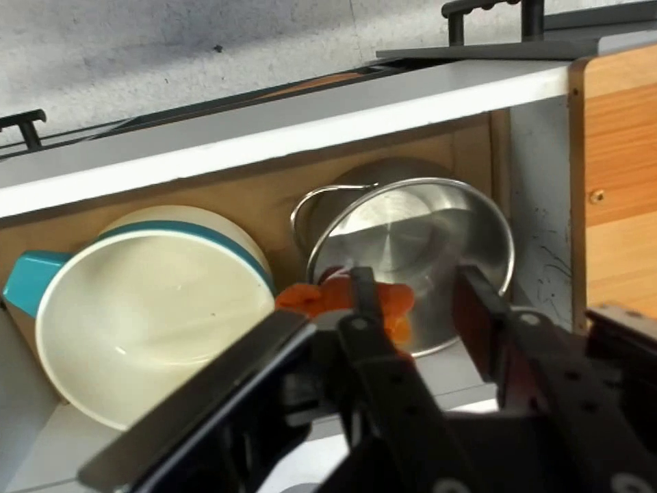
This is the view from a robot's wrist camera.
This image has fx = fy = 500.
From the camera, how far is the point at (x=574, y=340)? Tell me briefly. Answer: Maybe 11.8 cm.
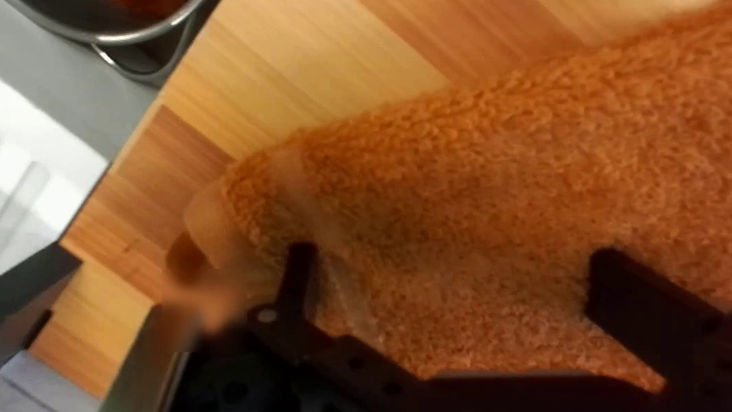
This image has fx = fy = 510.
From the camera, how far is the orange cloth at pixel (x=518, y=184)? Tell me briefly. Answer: Maybe 14.5 cm.
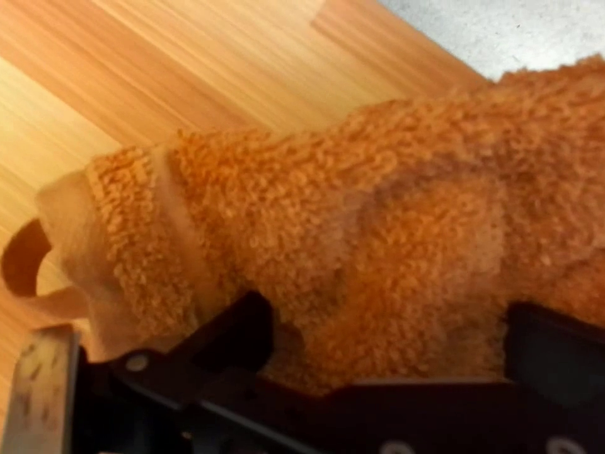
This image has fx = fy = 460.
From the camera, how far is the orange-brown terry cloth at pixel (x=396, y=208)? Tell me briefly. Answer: Maybe 11.7 cm.
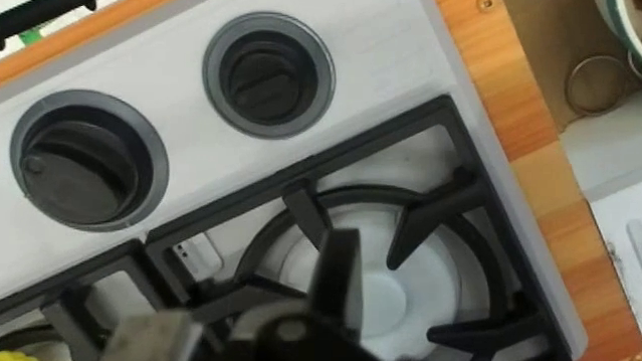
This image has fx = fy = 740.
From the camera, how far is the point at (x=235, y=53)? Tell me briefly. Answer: Maybe 27.8 cm.
